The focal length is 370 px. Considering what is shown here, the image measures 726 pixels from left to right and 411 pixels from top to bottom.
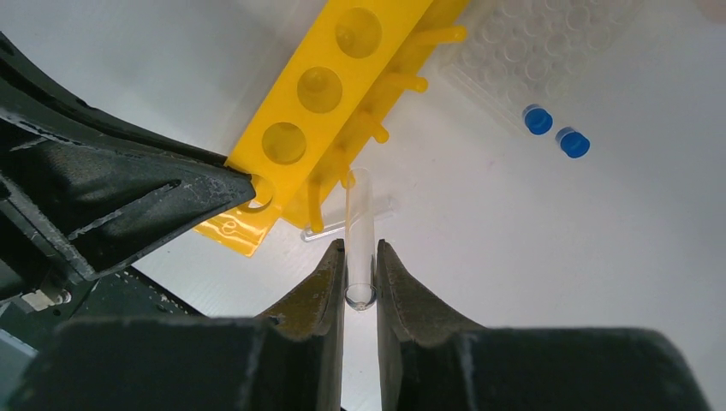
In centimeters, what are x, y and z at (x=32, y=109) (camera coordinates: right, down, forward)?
(-12.4, -3.6, 13.6)

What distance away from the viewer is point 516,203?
298 millimetres

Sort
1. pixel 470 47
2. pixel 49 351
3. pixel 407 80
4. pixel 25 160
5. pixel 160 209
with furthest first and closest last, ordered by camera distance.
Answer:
pixel 470 47
pixel 407 80
pixel 160 209
pixel 25 160
pixel 49 351

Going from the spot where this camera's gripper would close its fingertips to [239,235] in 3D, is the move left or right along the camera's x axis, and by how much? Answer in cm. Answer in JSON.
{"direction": "left", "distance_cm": 6.9}

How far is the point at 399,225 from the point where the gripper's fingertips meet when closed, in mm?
156

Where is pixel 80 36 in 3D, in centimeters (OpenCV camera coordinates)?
(-20.6, -12.2, 26.3)

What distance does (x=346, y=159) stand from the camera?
0.27 metres

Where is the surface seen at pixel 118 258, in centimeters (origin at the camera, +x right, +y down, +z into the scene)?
(-11.5, 2.4, 17.0)

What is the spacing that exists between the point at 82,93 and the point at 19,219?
17.6 centimetres

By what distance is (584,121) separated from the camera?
0.917 ft

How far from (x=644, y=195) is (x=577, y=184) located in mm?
57

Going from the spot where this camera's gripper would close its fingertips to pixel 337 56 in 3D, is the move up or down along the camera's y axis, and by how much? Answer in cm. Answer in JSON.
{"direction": "up", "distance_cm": 8.7}

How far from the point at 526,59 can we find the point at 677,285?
0.794 feet

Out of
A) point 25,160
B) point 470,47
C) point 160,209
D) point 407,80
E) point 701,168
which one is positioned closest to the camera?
point 25,160

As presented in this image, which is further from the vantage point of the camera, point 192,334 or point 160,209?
point 160,209

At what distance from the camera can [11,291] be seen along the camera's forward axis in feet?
0.47

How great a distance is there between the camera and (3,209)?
0.14 metres

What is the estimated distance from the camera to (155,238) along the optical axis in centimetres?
17.7

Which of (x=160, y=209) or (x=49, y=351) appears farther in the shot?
(x=160, y=209)

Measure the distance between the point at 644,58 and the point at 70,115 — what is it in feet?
1.16

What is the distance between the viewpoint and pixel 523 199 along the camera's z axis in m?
0.30

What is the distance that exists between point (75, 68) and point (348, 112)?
0.23 meters

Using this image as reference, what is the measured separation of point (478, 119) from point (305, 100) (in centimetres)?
15.1

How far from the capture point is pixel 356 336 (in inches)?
13.00

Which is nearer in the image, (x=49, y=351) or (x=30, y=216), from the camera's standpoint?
(x=49, y=351)

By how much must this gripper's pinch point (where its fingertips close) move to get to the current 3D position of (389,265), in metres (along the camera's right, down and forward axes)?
(0.009, 0.001, -0.036)

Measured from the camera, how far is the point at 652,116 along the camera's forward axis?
0.914 feet
